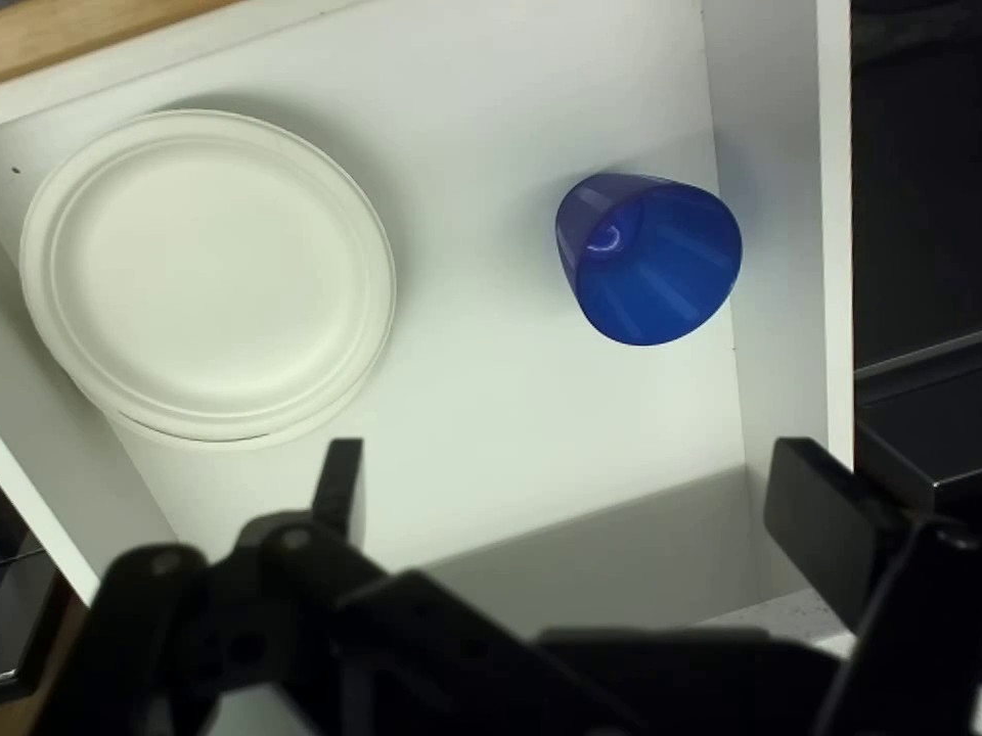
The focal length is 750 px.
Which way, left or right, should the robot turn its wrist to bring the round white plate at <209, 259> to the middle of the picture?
left
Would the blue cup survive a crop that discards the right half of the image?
no
